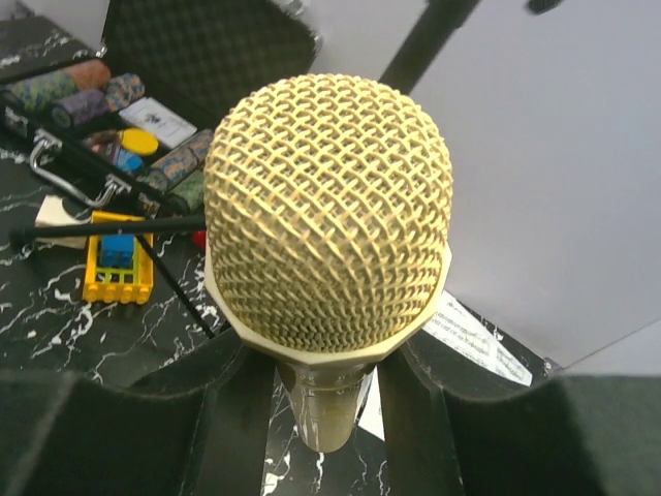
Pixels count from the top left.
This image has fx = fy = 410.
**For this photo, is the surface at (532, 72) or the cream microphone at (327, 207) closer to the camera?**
Going with the cream microphone at (327, 207).

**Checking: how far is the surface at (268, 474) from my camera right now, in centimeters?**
It's about 40.2 centimeters away.

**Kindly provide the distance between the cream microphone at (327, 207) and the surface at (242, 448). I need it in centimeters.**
Straight line: 5.7 centimeters.

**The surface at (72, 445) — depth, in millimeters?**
The camera is 36 millimeters from the surface at (72, 445).

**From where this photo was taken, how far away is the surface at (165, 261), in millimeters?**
About 499 millimeters from the camera.

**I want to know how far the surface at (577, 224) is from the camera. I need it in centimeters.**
It's about 63.2 centimeters away.

